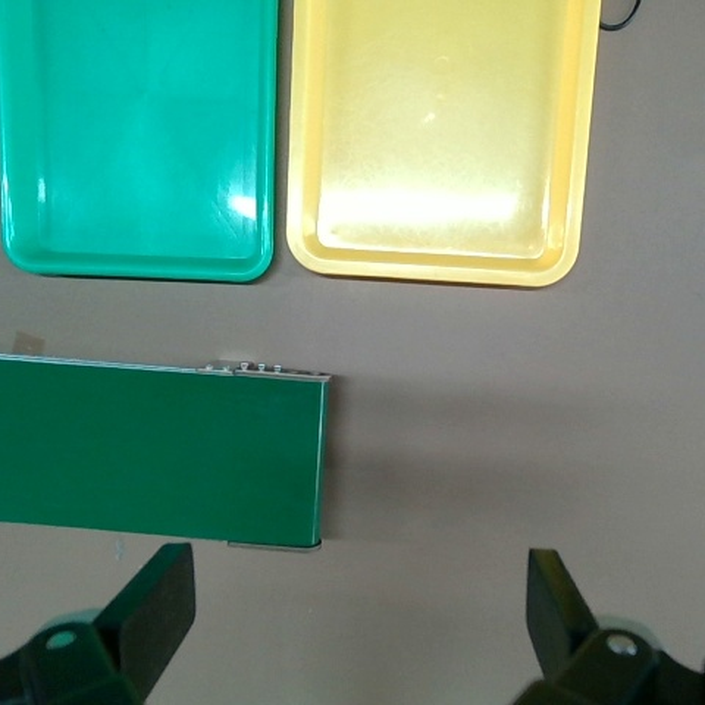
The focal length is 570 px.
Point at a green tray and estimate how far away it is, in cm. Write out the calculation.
Position in the image: (137, 103)
Edges: (0, 141), (273, 141)
Size in pixels = 273 - 0 = 273 px
Real size ~ 25.1 cm
Depth = focal length * real size / size in pixels = 570 * 25.1 / 273 = 52.4 cm
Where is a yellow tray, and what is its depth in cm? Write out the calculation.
Position in the image: (439, 138)
Edges: (291, 134), (586, 144)
Size in pixels = sqrt((586 - 291)**2 + (144 - 134)**2) = 295 px
Real size ~ 26.4 cm
Depth = focal length * real size / size in pixels = 570 * 26.4 / 295 = 51.0 cm
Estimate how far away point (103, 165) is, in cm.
53.5
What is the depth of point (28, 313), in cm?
55.3
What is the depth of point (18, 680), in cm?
9.7
